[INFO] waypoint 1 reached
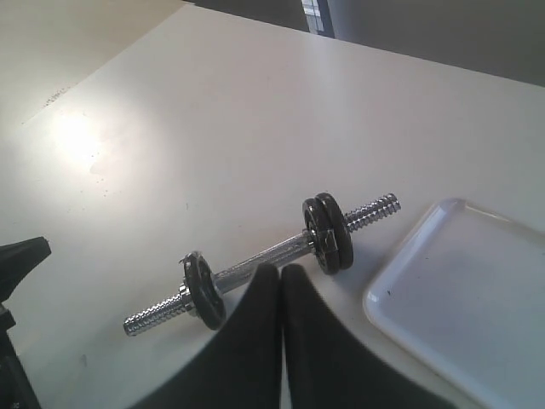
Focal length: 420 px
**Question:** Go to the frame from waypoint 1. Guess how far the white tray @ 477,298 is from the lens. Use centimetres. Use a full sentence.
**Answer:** Seen from the camera, the white tray @ 477,298 lies at a depth of 45.6 cm.

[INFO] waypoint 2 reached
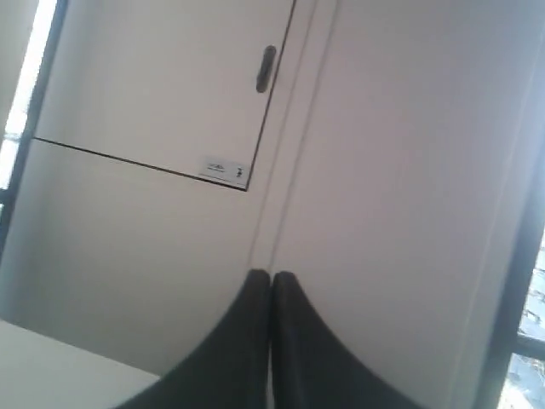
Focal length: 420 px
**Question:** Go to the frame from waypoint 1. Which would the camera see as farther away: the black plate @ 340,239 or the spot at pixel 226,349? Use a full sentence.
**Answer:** Ranking the black plate @ 340,239 and the spot at pixel 226,349 by depth, the farther comes out as the black plate @ 340,239.

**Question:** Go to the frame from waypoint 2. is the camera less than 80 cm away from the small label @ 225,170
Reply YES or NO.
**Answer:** NO

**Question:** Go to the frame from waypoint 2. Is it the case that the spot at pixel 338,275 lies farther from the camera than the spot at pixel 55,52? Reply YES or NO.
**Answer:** NO

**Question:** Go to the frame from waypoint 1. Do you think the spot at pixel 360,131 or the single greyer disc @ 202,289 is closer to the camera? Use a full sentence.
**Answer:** In the comparison between the spot at pixel 360,131 and the single greyer disc @ 202,289, the closer to the camera is the single greyer disc @ 202,289.

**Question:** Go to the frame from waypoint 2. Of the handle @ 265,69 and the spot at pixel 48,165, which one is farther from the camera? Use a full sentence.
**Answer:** Between the handle @ 265,69 and the spot at pixel 48,165, the one that lies farther from the camera is the spot at pixel 48,165.

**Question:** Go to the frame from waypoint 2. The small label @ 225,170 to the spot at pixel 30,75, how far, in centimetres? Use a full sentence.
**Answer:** distance from the small label @ 225,170 to the spot at pixel 30,75 is roughly 57.0 cm

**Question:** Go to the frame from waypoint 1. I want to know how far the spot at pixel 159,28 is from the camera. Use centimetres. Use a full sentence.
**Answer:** The estimated depth of the spot at pixel 159,28 from the camera is 112.3 cm.

